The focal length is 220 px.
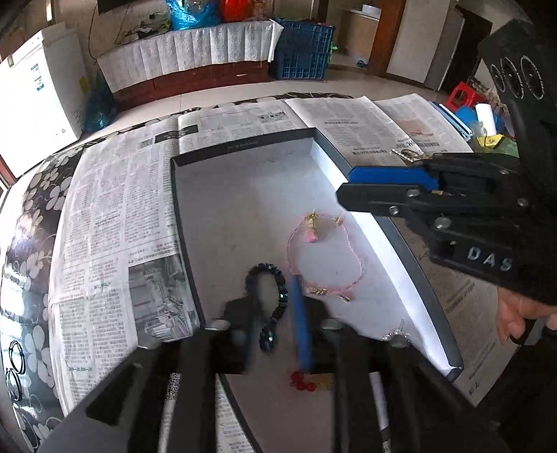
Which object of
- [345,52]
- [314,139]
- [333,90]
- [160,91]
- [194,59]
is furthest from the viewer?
[345,52]

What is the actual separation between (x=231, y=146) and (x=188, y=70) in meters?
1.41

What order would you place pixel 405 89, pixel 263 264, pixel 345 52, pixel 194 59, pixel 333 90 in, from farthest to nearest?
1. pixel 345 52
2. pixel 405 89
3. pixel 333 90
4. pixel 194 59
5. pixel 263 264

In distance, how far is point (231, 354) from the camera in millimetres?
72

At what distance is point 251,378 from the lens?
0.14 meters

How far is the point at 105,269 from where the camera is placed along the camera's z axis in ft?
0.55

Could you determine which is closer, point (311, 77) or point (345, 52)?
point (311, 77)

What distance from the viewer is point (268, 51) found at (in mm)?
1153

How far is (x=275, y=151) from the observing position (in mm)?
246

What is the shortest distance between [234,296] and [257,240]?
5.5cm

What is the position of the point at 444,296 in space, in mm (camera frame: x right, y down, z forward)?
(181, 74, 182)

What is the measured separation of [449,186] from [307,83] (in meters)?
1.72

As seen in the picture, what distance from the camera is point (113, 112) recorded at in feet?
3.52

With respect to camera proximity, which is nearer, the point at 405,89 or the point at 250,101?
the point at 250,101

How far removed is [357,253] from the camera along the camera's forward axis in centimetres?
20.2

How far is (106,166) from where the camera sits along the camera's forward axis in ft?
0.80

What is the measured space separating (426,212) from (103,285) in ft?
0.83

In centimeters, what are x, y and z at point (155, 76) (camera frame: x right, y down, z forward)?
(-80.3, -99.8, 104.7)

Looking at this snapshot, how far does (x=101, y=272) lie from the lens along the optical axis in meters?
0.17

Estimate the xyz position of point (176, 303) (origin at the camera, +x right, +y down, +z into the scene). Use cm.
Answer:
(-8.5, 6.4, 16.3)

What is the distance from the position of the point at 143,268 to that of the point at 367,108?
459 millimetres

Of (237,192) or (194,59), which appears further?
(194,59)

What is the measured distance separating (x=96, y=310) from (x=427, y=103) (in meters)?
0.71
